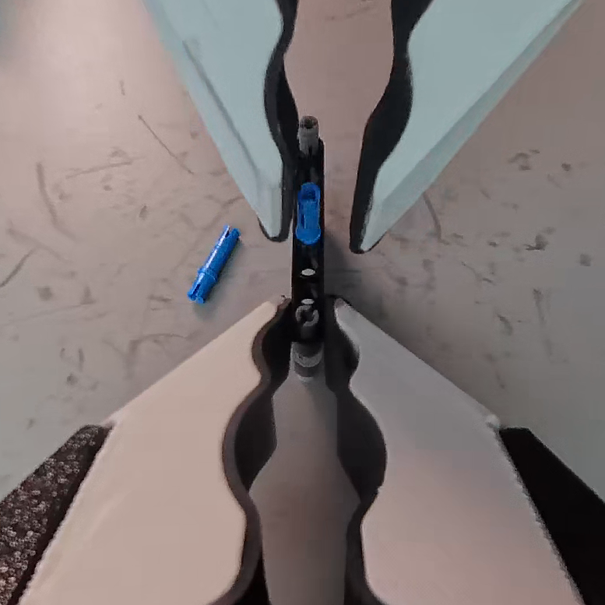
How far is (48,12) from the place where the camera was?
219 millimetres

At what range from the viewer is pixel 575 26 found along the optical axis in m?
0.220

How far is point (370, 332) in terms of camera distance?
12.1 centimetres

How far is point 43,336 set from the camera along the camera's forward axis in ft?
0.563

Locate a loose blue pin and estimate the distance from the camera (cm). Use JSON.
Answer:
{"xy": [214, 265], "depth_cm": 17.6}

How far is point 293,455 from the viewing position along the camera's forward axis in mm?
159

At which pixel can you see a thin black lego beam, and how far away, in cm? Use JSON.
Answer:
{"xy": [307, 266], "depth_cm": 14.8}

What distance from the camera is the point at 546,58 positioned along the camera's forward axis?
0.214 m

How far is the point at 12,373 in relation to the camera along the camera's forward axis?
0.549 feet
